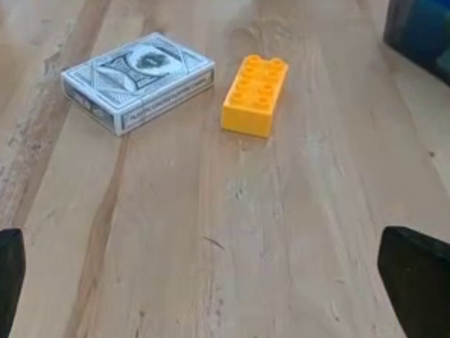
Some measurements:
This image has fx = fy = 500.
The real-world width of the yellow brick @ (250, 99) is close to 3.1 cm.
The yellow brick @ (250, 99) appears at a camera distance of 31.9 cm.
